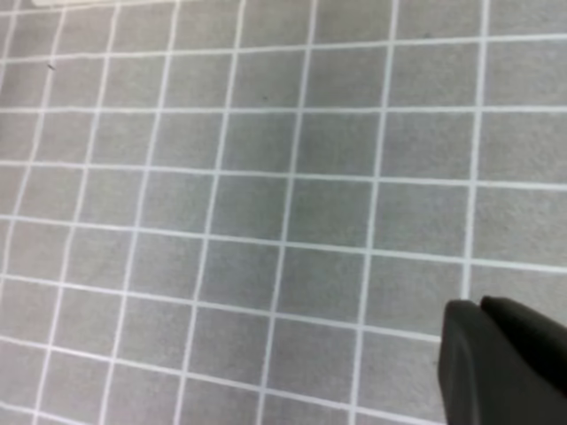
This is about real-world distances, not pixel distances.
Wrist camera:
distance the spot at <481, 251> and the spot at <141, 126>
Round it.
Approx. 21 centimeters
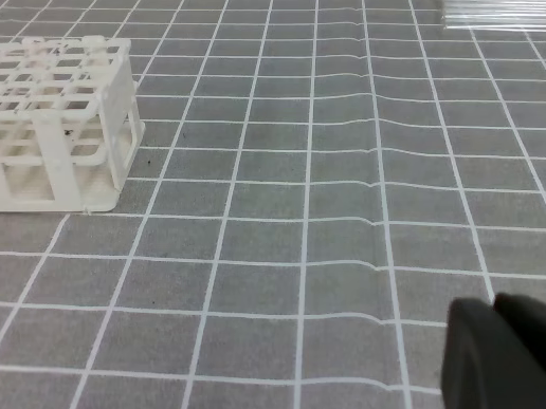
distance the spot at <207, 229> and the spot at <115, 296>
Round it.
Approx. 7 centimeters
